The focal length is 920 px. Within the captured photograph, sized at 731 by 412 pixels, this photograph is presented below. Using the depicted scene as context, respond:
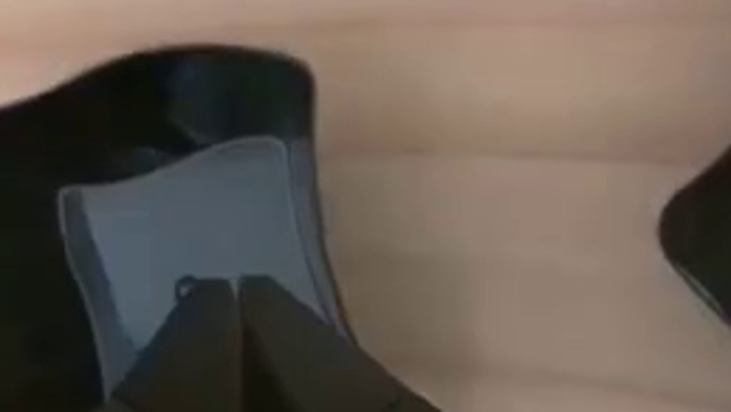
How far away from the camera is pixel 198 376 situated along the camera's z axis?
77mm

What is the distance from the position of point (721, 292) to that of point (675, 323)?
27 millimetres

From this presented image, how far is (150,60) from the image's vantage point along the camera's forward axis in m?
0.15

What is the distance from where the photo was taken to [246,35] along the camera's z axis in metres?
0.17

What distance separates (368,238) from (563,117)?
4.0 centimetres

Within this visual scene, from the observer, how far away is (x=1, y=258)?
0.16 metres

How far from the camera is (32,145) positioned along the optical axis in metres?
0.16

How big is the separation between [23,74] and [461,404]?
11.2 centimetres

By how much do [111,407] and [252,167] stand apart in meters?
0.08

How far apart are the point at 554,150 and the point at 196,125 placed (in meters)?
0.06

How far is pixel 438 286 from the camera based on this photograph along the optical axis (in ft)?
0.56

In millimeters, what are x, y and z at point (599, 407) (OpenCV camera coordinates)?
(37, 33, 166)

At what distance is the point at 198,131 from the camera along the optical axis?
0.493 ft

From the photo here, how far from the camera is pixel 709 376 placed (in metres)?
0.16

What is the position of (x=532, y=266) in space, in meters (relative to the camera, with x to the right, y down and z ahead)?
(0.027, 0.010, 0.166)

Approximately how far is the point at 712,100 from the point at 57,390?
118 mm

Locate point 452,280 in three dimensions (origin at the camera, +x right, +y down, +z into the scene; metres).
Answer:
(0.014, 0.013, 0.170)

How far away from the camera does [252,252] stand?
151mm
